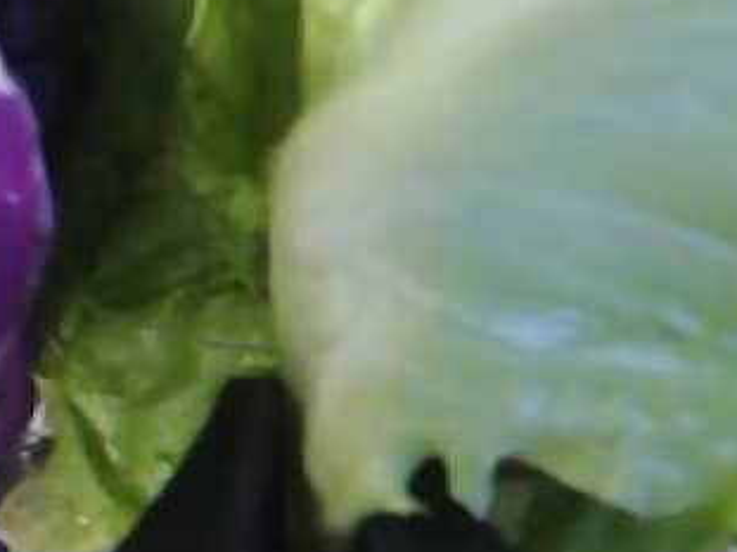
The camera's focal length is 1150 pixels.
The distance between the lens and the spot at pixel [489, 375] is 9.4 centimeters.
From where the picture was taken, the lettuce leaf near [667, 145] is about 9.0 centimeters away.
The distance between the lens and the spot at pixel [380, 491] is 9.6 centimeters.
The distance between the camera and the spot at pixel [29, 207] comes out to 10.1 centimeters.
By my estimate, the spot at pixel [541, 273] is 9.2 centimeters from the camera.
